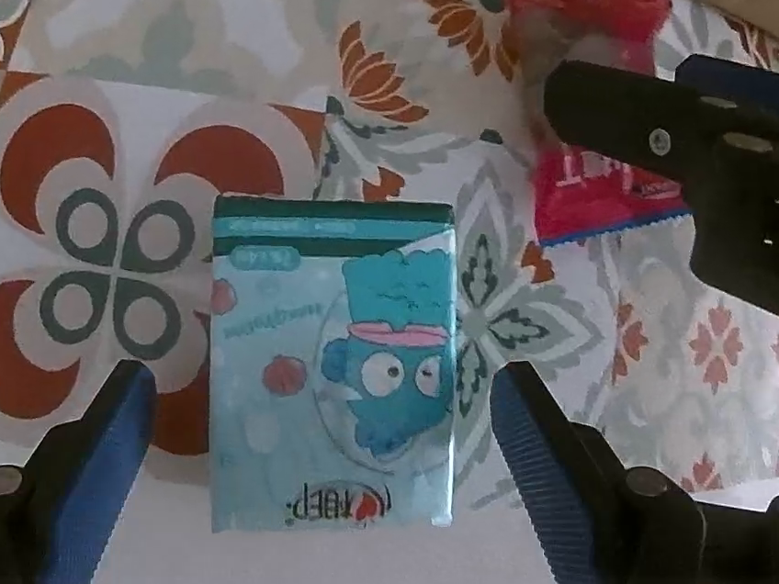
More than 70 millimetres wide: is that true of the teal tissue pack located at <332, 297>?
no
Tell me the distance between the red snack packet located at <607, 20> and the teal tissue pack located at <332, 297>.
109 millimetres
